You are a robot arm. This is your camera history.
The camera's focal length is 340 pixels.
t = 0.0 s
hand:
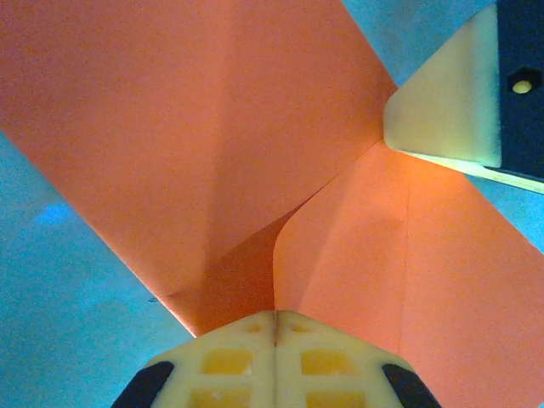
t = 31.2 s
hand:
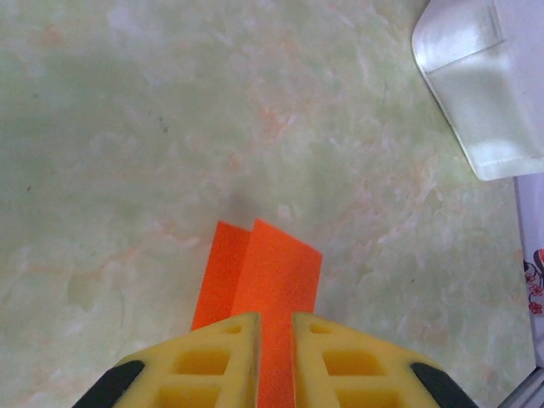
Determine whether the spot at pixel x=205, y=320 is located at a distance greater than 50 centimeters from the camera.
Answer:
No
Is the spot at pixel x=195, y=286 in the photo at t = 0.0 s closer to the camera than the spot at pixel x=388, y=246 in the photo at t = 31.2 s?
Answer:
Yes
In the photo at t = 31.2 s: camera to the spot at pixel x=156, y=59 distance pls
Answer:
20.8 centimeters
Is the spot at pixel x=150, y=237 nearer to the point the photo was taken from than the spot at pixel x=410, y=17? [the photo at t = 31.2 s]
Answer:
Yes
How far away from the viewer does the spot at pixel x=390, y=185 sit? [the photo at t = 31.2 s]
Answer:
34.8 centimeters
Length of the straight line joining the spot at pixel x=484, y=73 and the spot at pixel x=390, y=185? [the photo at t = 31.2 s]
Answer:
17.2 centimeters
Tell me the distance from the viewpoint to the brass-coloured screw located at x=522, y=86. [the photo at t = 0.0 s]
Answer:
7.0 centimeters
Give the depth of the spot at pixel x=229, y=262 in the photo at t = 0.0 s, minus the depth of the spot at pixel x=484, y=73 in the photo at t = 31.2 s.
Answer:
-27.8 centimeters
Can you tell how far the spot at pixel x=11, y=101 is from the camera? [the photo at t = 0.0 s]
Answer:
7.7 centimeters
